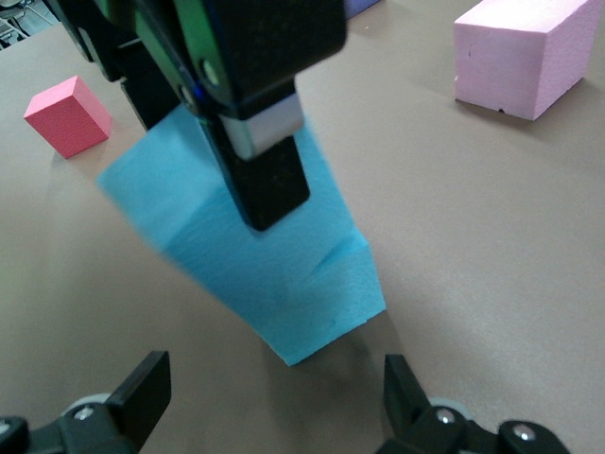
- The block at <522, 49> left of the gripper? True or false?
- False.
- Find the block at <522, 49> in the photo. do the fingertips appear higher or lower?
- Lower.
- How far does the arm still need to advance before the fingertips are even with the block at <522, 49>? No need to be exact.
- 8cm.
